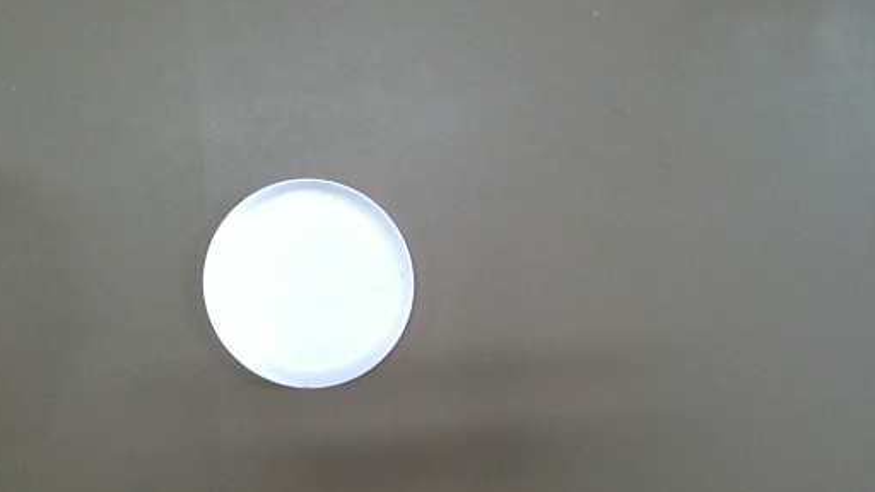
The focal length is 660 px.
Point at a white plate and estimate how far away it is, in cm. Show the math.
Location: (308, 267)
Opposite edges: (204, 283), (412, 283)
Apparent size = 412 - 204 = 208 px
Actual size: about 18.5 cm
Depth = focal length * actual size / apparent size = 660 * 18.5 / 208 = 58.7 cm
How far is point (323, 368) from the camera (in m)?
0.607
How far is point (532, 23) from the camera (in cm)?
56.7
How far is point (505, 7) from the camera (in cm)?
56.5
